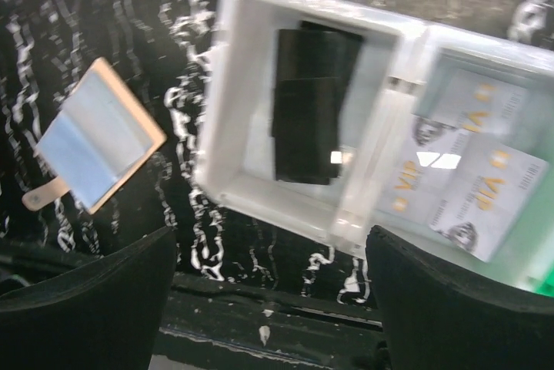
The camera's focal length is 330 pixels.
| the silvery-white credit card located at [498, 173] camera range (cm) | 24.0 |
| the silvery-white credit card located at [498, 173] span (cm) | 8.4 |
